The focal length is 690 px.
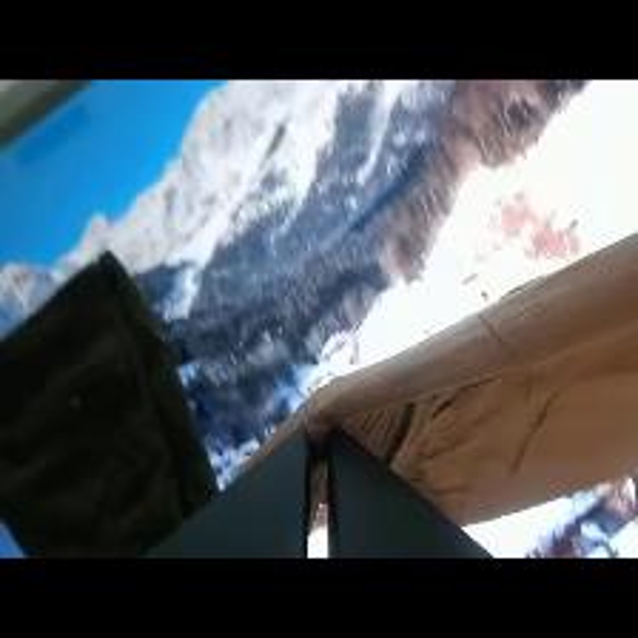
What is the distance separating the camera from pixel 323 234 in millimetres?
703

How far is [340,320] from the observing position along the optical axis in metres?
0.67

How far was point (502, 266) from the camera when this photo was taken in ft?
2.03

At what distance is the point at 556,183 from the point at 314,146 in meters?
0.25

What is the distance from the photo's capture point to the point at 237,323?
714mm

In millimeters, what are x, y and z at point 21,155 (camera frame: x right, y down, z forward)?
(-346, -220, 857)

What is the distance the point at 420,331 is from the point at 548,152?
0.20 metres

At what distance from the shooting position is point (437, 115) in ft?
2.25

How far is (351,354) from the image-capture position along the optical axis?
0.66 metres

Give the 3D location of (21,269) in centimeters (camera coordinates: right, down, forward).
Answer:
(-32.7, -7.2, 81.0)

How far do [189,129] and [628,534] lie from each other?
0.61 m

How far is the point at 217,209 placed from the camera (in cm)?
75.7

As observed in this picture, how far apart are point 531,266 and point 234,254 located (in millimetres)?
304

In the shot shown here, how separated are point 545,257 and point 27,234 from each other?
1.928ft

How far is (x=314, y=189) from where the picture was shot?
72.1 cm

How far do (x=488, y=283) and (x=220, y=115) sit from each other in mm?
374

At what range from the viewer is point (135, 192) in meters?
0.79

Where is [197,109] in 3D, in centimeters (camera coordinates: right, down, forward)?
(-11.6, -25.8, 79.8)
